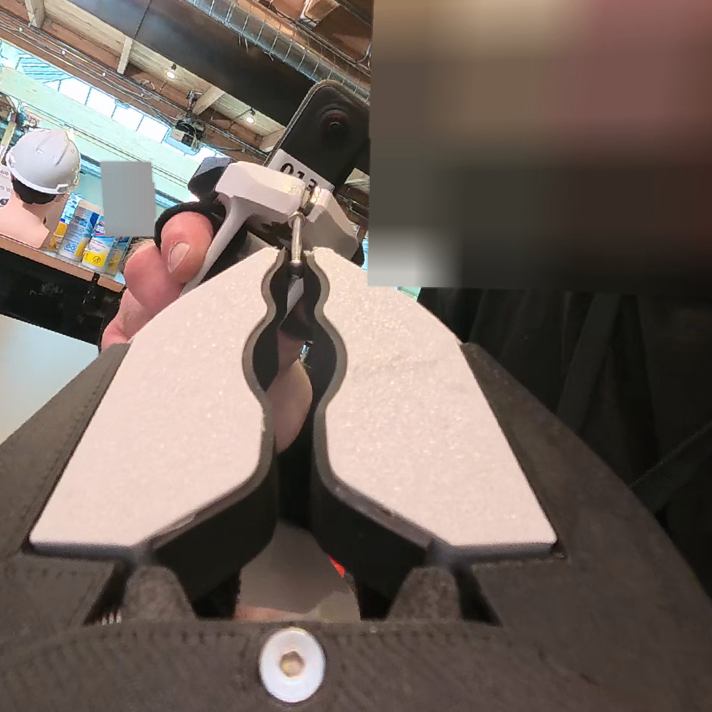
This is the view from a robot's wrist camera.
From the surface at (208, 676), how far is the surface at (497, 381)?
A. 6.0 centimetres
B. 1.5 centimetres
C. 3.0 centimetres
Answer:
A.
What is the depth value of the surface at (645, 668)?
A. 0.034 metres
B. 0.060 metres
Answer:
B.
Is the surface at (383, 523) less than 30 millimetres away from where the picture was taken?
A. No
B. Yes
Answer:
A.
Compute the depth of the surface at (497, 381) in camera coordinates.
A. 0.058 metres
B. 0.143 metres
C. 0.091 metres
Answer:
C.
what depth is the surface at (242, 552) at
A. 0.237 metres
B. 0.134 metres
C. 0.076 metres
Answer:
C.
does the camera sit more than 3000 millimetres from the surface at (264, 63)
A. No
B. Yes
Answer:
B.
